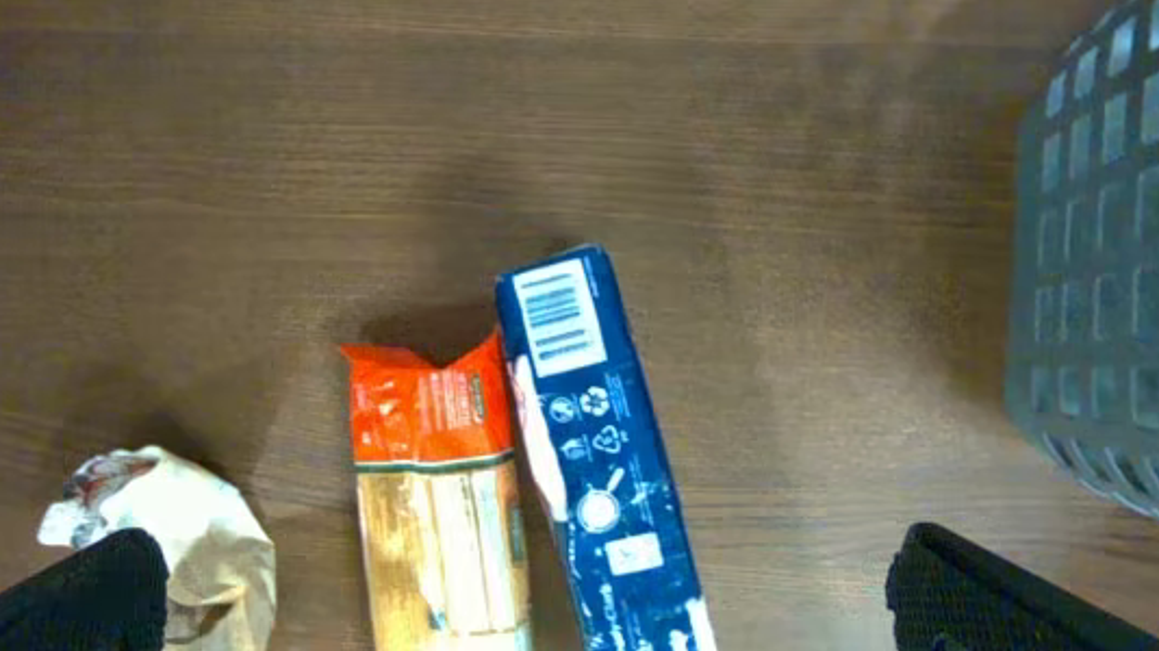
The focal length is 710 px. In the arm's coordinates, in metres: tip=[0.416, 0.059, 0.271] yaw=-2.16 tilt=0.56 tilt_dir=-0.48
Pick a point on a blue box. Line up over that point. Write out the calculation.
Blue box: at (595, 445)
Where the gripper would land: (582, 445)
Gap right in the picture ≈ 0.006 m
Gap up in the picture ≈ -0.001 m
Picture right, in the arm's axes = (cos(yaw), sin(yaw)) = (cos(-2.16), sin(-2.16)) = (-0.556, -0.831)
Picture up, in the arm's axes = (-sin(yaw), cos(yaw)) = (0.831, -0.556)
Move = gap right × picture right + gap up × picture up = 0.006 × (-0.556, -0.831) + (-0.001) × (0.831, -0.556) = (-0.004, -0.004) m
New position = tip + move = (0.416, 0.059) + (-0.004, -0.004) = (0.412, 0.055) m
Distance to move = √((-0.004)² + (-0.004)²) = 0.006 m
Already lined up (within 0.02 m)? 0.006 < 0.02, so yes
